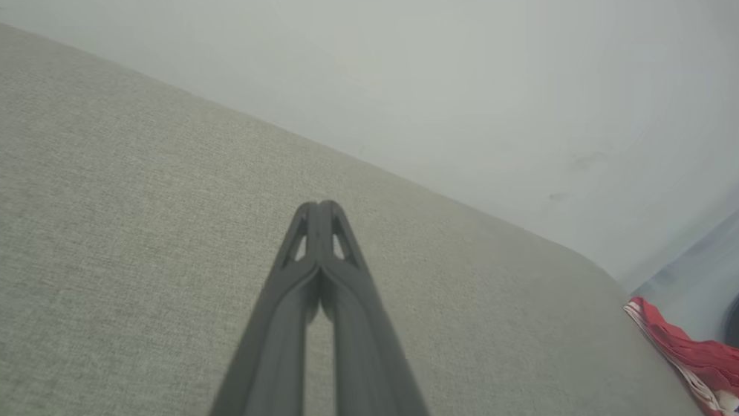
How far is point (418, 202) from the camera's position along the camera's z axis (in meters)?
0.470

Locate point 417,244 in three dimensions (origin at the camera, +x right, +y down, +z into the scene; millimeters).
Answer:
(49, 37, 386)

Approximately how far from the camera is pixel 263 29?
0.555 m

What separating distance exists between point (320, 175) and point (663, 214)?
0.973m

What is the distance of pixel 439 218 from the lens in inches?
18.24

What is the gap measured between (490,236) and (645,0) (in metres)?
0.507

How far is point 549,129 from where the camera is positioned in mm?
760

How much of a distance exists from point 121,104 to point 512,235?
51.3 centimetres

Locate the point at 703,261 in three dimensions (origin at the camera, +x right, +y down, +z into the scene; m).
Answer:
(0.879, 0.140, 1.016)

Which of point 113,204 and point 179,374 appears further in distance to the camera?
point 113,204

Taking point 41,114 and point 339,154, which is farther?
point 339,154

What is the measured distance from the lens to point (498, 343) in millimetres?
330

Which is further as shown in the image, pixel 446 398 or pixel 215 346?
pixel 446 398

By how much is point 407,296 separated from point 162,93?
0.334 m

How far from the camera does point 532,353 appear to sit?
345 millimetres

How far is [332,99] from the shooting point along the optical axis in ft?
2.126

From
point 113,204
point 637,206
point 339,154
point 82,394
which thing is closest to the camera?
point 82,394

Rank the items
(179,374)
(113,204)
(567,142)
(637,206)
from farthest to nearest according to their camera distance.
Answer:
(637,206) → (567,142) → (113,204) → (179,374)

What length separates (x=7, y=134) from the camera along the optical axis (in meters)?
0.221

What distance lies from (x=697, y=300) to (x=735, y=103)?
50.6 cm

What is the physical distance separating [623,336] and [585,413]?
0.208m

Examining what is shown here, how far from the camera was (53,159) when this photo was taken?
0.225 metres

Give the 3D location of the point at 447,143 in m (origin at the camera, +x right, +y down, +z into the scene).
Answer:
(0.155, -0.131, 0.742)
